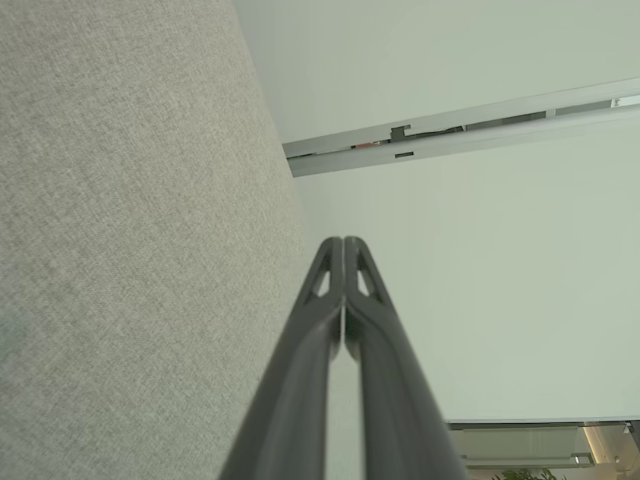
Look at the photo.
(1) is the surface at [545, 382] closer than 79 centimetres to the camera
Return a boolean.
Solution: false
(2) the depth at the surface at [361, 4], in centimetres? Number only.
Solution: 55.2
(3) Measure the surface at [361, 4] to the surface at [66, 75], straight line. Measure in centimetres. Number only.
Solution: 52.2
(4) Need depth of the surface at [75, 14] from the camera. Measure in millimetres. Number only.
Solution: 165
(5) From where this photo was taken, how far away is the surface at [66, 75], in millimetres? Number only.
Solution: 159
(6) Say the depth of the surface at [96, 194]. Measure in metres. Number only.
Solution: 0.168
